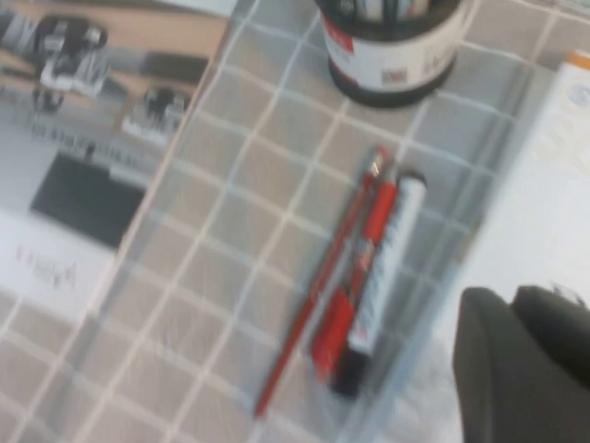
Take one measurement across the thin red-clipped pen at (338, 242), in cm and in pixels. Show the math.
Real span ≈ 18.5 cm
Edge pixels: (256, 416), (383, 149)
Apparent span = √((383 - 256)² + (416 - 149)²) = 296 px
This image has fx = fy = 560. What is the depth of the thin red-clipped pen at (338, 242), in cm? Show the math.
Distance from the camera = focal length · real span / apparent span = 560 · 18.5 / 296 = 35.0 cm
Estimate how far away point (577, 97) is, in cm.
31.1
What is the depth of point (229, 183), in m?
0.377
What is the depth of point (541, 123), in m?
0.312
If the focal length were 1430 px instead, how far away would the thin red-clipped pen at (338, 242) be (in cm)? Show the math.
Distance from the camera = focal length · real span / apparent span = 1430 · 18.5 / 296 = 89.4 cm
